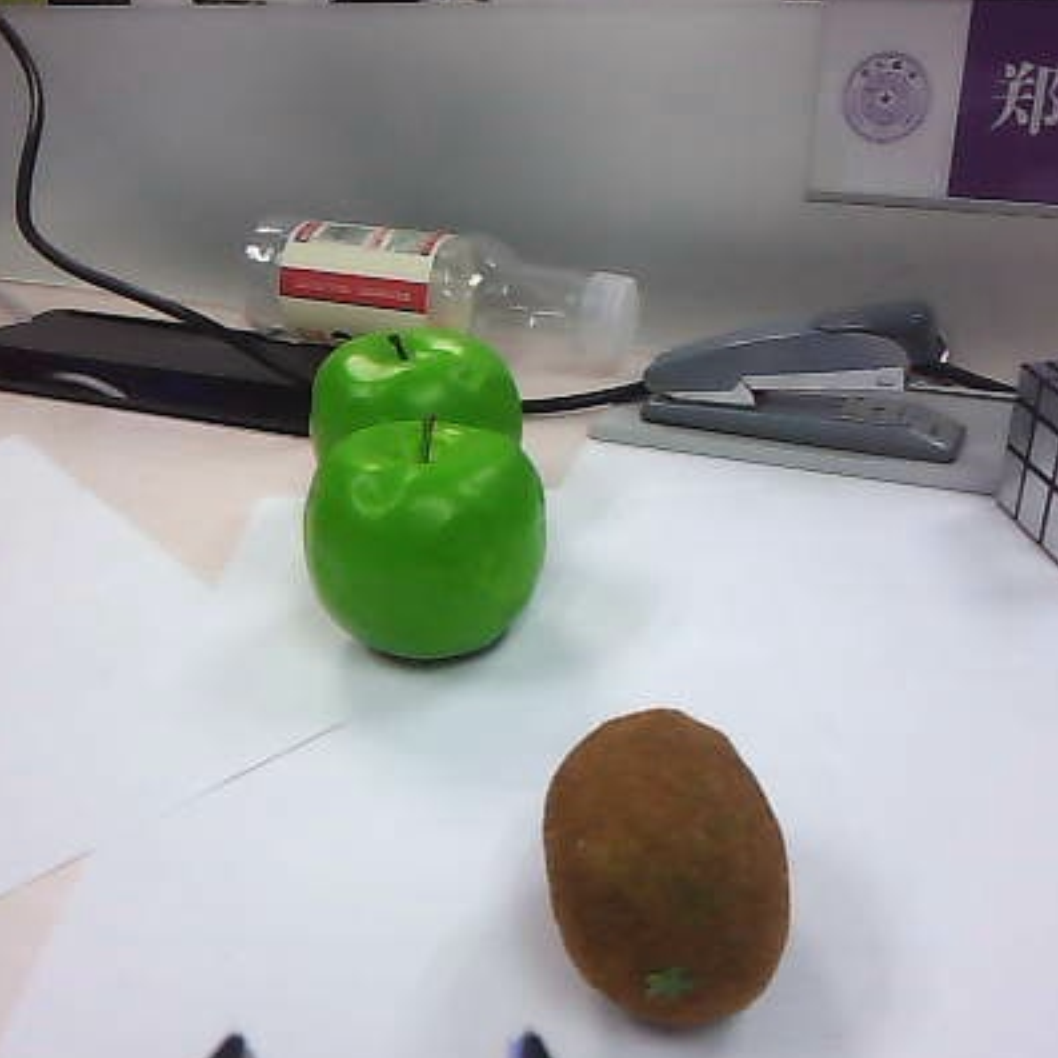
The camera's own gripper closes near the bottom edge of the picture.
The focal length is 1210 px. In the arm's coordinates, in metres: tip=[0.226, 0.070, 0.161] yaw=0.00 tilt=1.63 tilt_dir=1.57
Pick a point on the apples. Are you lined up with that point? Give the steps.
Apples: at (422, 539)
Where the gripper would land if lowered vertically: below the picture
Gap right in the picture ≈ -0.024 m
Gap up in the picture ≈ 0.258 m
Picture right, in the arm's axes = (cos(yaw), sin(yaw)) = (cos(0.00), sin(0.00)) = (1.000, 0.000)
Picture up, in the arm's axes = (-sin(yaw), cos(yaw)) = (0.000, 1.000)
Move = gap right × picture right + gap up × picture up = -0.024 × (1.000, 0.000) + 0.258 × (0.000, 1.000) = (-0.024, 0.258) m
New position = tip + move = (0.226, 0.070) + (-0.024, 0.258) = (0.202, 0.328) m
Distance to move = √((-0.024)² + 0.258²) = 0.259 m
Lined up (within 0.02 m)? 0.259 ≥ 0.02, so no
